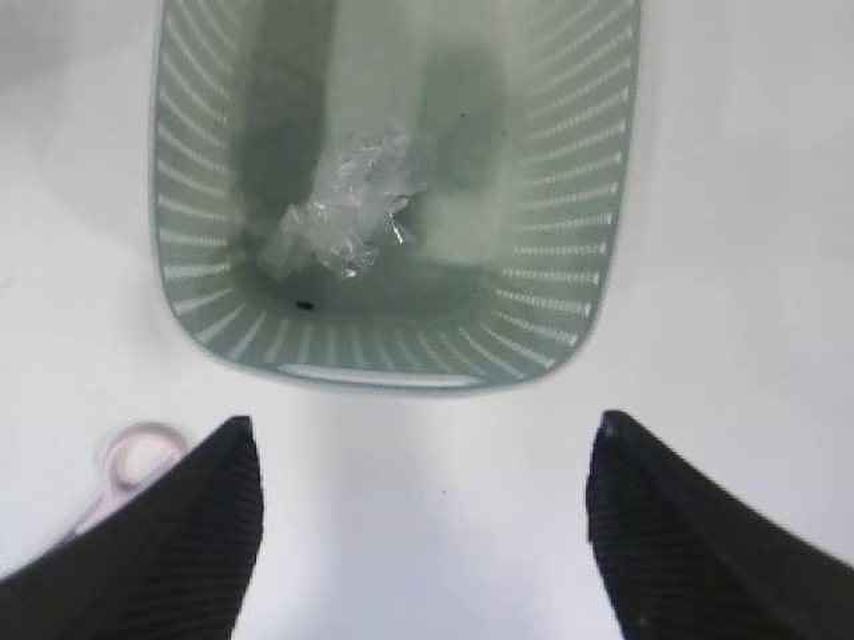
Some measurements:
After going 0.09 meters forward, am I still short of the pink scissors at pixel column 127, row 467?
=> Yes.
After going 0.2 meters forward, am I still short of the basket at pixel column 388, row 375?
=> No.
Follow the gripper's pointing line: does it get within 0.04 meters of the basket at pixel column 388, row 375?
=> No.
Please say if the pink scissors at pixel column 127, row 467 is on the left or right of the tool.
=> Left.
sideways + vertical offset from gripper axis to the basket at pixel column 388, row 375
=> Left 0.011 meters, then down 0.050 meters.
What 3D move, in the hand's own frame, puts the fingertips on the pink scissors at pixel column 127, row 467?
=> Left 0.124 meters, then down 0.110 meters, then forward 0.129 meters.
